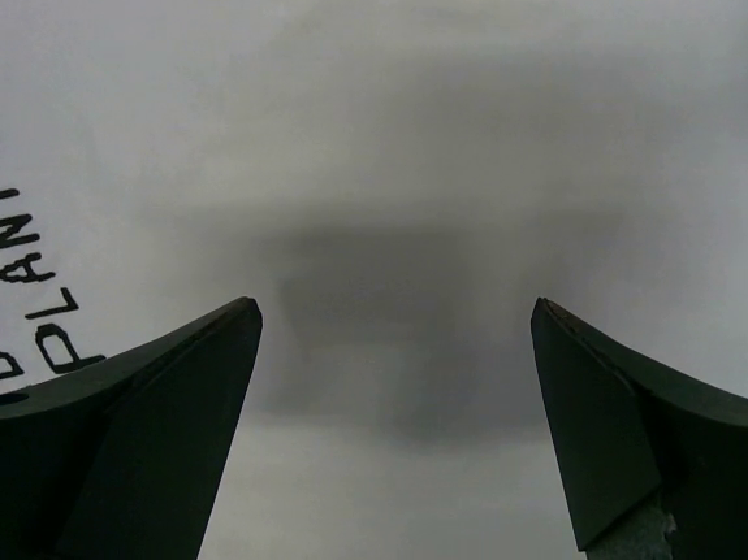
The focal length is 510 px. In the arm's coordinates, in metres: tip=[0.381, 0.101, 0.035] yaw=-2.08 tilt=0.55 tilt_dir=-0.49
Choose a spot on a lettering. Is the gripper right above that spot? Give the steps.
Lettering: pixel (50, 331)
Spot straight below the gripper: (398, 284)
Gap right in the picture ≈ -0.120 m
Gap up in the picture ≈ -0.018 m
Picture right, in the arm's axes = (cos(yaw), sin(yaw)) = (cos(-2.08), sin(-2.08)) = (-0.487, -0.873)
Picture up, in the arm's axes = (-sin(yaw), cos(yaw)) = (0.873, -0.487)
Move = gap right × picture right + gap up × picture up = -0.120 × (-0.487, -0.873) + (-0.018) × (0.873, -0.487) = (0.043, 0.114) m
New position = tip + move = (0.381, 0.101) + (0.043, 0.114) = (0.424, 0.215) m
Length of the move = √(0.043² + 0.114²) = 0.122 m
Lined up (within 0.02 m)? 0.122 ≥ 0.02, so no
